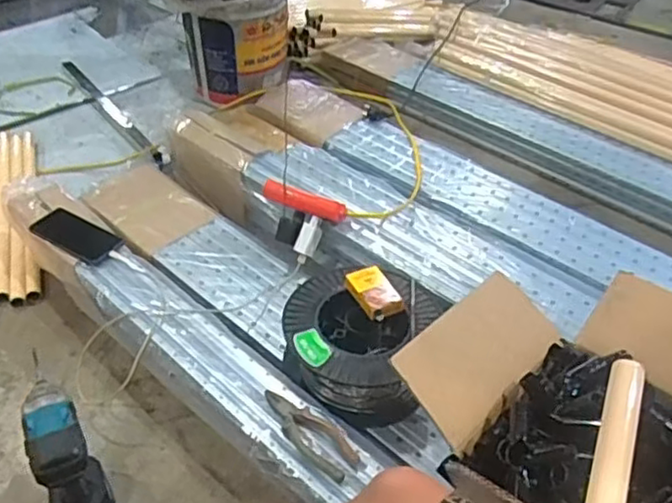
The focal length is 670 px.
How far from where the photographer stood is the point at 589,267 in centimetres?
126.9

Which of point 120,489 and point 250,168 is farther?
point 250,168

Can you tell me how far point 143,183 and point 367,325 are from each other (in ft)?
2.041

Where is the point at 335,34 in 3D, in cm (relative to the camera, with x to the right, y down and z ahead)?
(-0.1, -61.1, 188.8)

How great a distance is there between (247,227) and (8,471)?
63.3cm

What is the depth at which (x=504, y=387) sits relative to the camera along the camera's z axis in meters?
0.867

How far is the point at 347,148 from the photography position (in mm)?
1531

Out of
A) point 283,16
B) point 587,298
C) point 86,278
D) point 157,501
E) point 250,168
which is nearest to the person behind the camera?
point 157,501

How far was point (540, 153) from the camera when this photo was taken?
1.581 meters

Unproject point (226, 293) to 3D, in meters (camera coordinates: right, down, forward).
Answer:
(-0.193, 0.075, 1.183)

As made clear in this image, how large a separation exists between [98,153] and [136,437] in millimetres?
814

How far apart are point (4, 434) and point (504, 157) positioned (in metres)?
1.204

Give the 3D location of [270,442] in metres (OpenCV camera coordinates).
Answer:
(-0.086, 0.253, 0.887)

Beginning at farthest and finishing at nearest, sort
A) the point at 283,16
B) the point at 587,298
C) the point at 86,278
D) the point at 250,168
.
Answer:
the point at 283,16 > the point at 250,168 > the point at 587,298 > the point at 86,278

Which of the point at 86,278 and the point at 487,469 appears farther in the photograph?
the point at 86,278

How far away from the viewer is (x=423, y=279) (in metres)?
1.143

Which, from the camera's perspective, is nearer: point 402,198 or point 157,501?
point 157,501

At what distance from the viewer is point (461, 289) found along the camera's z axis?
3.646 feet

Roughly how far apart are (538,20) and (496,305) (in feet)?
5.468

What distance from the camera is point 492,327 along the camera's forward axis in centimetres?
91.4

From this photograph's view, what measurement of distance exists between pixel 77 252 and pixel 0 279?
0.252m

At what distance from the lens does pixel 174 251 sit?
4.084ft

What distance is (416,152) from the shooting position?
1.518 meters
